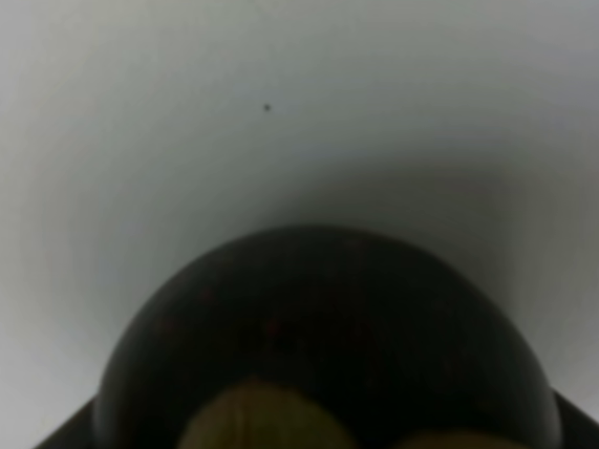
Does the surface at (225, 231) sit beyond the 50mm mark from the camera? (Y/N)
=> Y
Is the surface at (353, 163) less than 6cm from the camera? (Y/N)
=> N
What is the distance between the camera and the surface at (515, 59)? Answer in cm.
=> 10.1cm
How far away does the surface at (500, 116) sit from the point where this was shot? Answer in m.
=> 0.105m
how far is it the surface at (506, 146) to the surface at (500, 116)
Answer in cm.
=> 0.6cm
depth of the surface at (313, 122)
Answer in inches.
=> 4.2in
